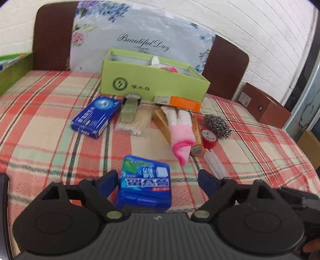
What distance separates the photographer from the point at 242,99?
0.61 metres

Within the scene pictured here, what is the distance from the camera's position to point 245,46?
47.6cm

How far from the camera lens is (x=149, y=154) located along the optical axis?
244 mm

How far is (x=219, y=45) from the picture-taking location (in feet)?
1.48

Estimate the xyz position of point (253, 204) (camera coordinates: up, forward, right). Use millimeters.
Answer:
(-36, 59, 49)

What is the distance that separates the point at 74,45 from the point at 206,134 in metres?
0.47

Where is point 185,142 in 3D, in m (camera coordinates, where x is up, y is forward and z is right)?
(-0.010, 0.210, 0.039)

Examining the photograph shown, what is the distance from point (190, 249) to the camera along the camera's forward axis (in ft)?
0.13

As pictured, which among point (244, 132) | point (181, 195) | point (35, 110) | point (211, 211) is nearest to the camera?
point (211, 211)

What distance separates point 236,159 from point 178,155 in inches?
6.99

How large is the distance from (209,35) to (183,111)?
370 millimetres

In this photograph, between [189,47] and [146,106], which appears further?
[189,47]

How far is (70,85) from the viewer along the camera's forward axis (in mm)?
332

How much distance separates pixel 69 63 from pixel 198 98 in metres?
0.44

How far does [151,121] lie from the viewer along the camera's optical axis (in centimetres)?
31.0

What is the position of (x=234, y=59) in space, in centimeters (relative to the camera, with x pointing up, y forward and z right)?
(31.0, 49.6, 31.5)

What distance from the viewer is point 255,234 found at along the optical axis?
40 millimetres

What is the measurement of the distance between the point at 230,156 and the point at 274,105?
408mm

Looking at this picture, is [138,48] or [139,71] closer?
[139,71]

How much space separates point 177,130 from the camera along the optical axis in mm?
227

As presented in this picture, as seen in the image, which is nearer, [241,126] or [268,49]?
[241,126]

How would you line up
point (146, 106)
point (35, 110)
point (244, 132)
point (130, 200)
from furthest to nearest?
point (244, 132)
point (146, 106)
point (35, 110)
point (130, 200)

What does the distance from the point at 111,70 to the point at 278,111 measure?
69.3cm
